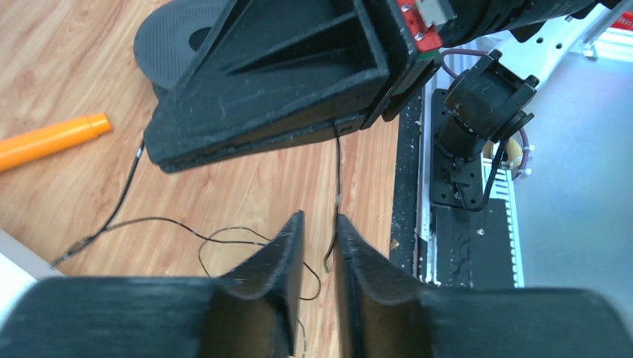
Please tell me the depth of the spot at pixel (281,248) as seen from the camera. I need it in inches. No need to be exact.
4 in
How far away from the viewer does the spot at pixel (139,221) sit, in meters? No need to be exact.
0.40 m
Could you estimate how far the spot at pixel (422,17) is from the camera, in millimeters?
94 mm
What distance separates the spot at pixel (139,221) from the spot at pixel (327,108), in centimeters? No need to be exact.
37 cm
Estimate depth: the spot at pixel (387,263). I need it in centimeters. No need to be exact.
9 cm
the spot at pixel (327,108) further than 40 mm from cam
Yes
